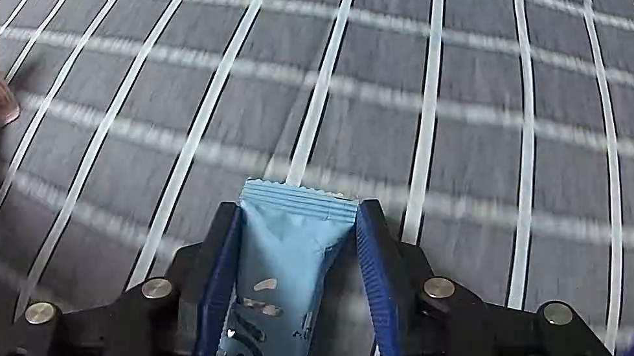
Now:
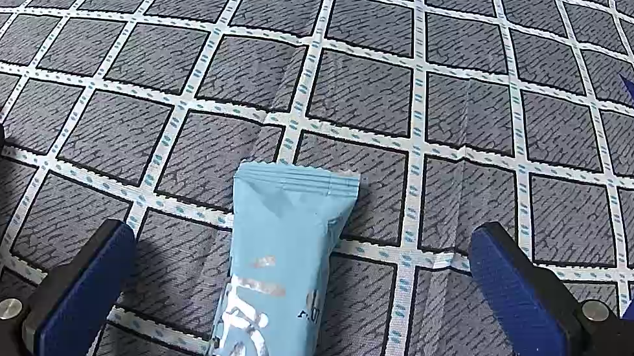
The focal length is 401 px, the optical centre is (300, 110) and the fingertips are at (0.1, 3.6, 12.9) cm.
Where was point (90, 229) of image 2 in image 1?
[108, 265]
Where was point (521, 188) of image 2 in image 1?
[520, 239]
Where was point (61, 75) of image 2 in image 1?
[77, 109]
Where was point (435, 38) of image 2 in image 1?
[449, 72]
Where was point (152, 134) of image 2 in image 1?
[162, 176]
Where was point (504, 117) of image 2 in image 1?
[512, 164]
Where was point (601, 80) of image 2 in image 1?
[625, 116]
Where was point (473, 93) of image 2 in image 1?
[483, 137]
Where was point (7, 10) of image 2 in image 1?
[25, 34]
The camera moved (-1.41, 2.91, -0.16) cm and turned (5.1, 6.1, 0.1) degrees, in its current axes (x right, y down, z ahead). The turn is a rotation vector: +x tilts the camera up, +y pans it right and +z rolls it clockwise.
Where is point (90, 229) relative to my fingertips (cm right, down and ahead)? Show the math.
Match in image 1: (108, 265)
Lens distortion: too large to triangulate
Depth by eye ≈ 11.2 cm
Right of the camera ≈ -6.7 cm
Down from the camera ≈ 3.8 cm
Offset = (right, down, depth) − fingertips = (-6.7, 3.8, 11.2) − (0.1, 3.6, 12.9) = (-6.8, 0.2, -1.7) cm
Between the fingers? no
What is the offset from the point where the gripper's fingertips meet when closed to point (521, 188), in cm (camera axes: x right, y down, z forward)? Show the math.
Match in image 1: (520, 239)
Lens distortion: too large to triangulate
Depth by eye ≈ 12.1 cm
Right of the camera ≈ 7.6 cm
Down from the camera ≈ 2.7 cm
Offset = (right, down, depth) − fingertips = (7.6, 2.7, 12.1) − (0.1, 3.6, 12.9) = (7.5, -0.9, -0.8) cm
Between the fingers? no
